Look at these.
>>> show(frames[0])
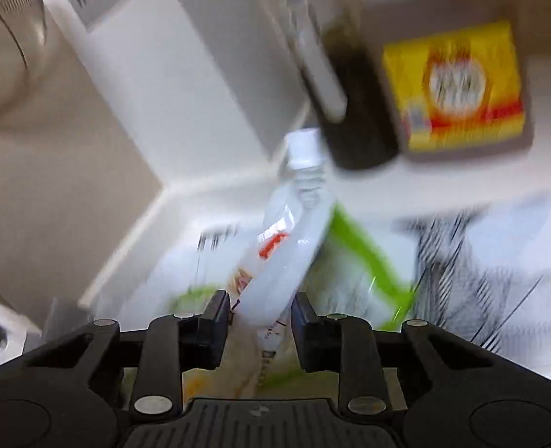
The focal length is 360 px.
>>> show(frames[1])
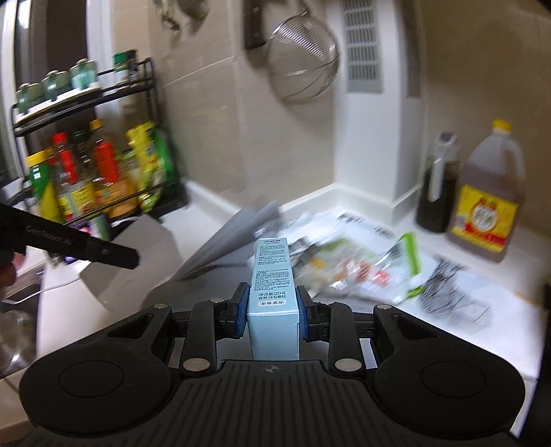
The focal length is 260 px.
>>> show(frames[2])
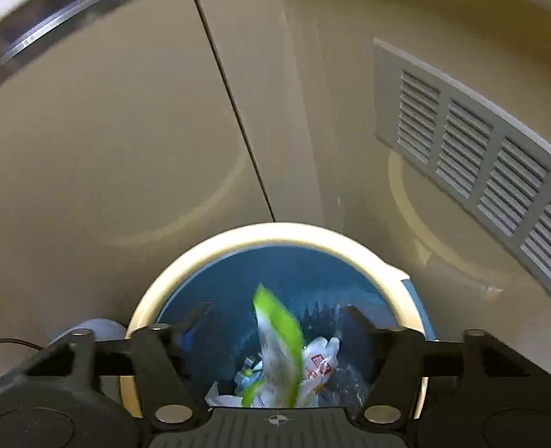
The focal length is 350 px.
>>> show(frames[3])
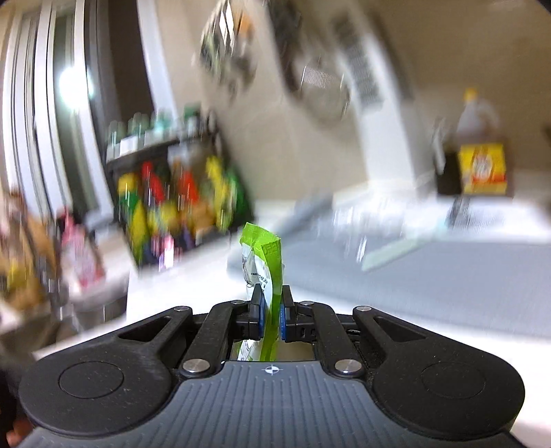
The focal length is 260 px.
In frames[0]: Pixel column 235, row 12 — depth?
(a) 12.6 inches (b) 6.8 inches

a

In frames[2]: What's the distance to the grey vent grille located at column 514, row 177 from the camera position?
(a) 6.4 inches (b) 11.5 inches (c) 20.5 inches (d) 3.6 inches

a

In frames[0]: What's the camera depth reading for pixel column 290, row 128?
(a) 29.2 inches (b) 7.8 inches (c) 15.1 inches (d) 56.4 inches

c

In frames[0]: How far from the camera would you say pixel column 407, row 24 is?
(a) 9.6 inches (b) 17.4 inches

a

